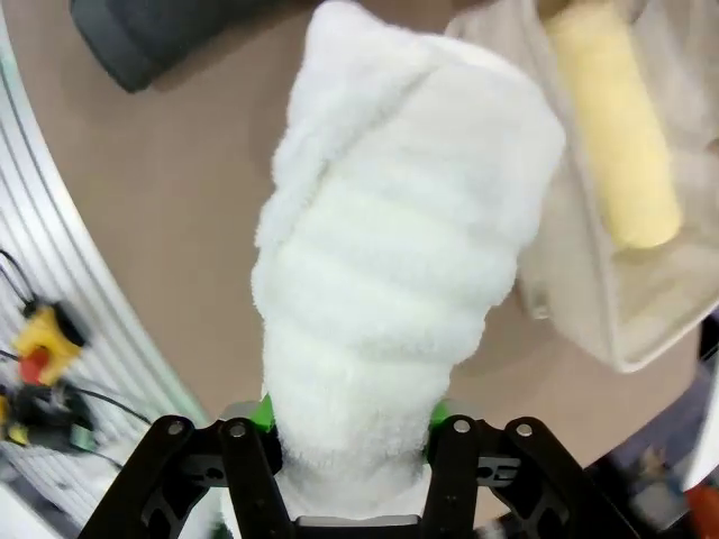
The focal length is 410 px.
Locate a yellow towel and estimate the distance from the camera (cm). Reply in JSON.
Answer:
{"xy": [618, 135], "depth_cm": 26.8}

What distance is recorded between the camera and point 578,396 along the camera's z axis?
1.394 feet

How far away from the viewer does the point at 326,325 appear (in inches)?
4.02

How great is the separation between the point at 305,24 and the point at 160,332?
0.274 meters

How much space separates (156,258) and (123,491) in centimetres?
25.6

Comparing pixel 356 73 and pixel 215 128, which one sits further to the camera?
pixel 215 128

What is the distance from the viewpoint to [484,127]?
87 mm

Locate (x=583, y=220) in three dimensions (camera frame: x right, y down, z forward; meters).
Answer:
(0.136, -0.036, 0.225)

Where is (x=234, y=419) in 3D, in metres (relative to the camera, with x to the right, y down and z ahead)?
(-0.036, 0.039, 0.106)

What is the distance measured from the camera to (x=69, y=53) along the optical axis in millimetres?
229

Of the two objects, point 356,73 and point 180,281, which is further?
point 180,281

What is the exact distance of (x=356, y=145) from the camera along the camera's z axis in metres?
0.094

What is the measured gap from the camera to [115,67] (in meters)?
0.197

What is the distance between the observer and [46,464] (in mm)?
502

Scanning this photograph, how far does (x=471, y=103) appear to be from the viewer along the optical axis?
0.281 feet

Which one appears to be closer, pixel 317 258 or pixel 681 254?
pixel 317 258

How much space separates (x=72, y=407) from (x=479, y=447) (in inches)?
23.49

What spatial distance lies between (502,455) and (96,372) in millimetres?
561
